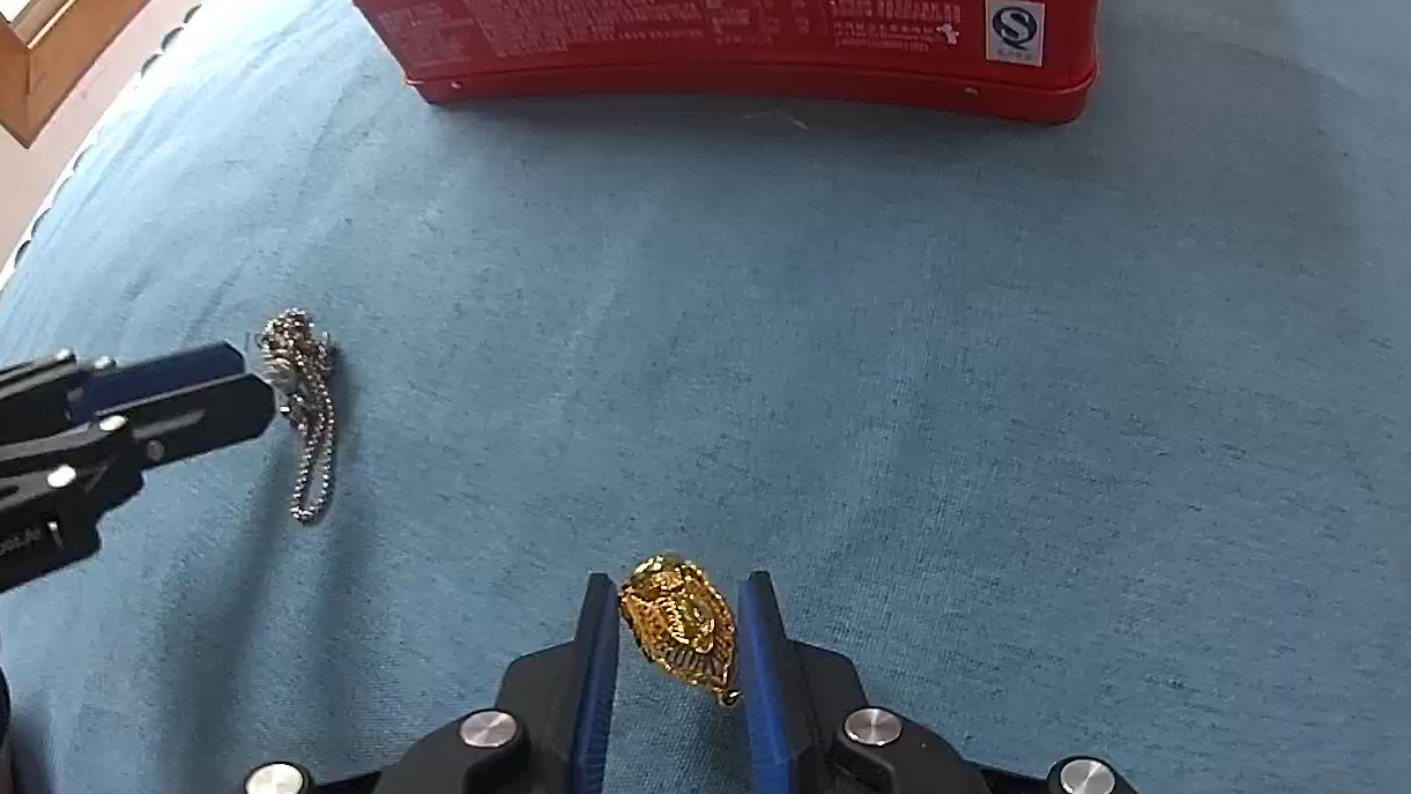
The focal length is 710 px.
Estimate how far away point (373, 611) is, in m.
0.162
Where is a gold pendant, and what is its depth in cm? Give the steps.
Pixel: (680, 617)
Opposite edges: (651, 662), (725, 602)
Size in the image = sqrt((725 - 651)^2 + (662 - 602)^2) = 95 px
Real size ≈ 1.7 cm
Distance = focal length * real size / size in the image = 710 * 1.7 / 95 = 12.7 cm
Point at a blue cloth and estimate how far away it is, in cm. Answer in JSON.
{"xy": [1174, 435], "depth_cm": 12.2}
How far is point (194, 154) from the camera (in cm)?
32.8
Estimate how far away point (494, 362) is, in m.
0.183
